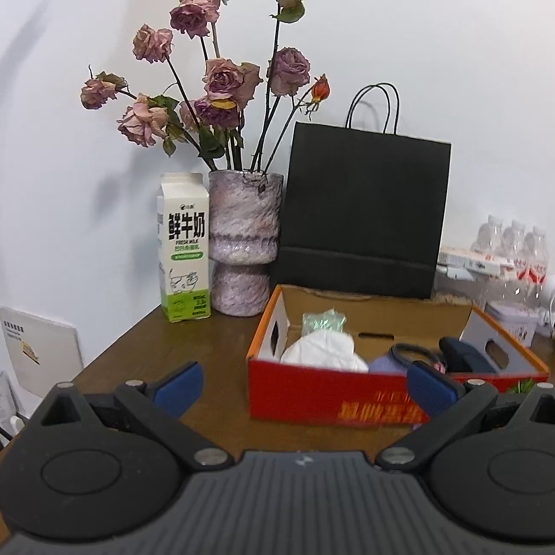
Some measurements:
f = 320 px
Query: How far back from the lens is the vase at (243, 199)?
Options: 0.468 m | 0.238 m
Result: 0.468 m
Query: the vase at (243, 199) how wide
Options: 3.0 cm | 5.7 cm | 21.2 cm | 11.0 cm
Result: 11.0 cm
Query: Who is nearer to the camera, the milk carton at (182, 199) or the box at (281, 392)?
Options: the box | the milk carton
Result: the box
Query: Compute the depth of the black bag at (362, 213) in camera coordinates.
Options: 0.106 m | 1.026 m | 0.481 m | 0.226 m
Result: 0.481 m
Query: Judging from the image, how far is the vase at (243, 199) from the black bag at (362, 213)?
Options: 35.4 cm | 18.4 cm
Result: 18.4 cm
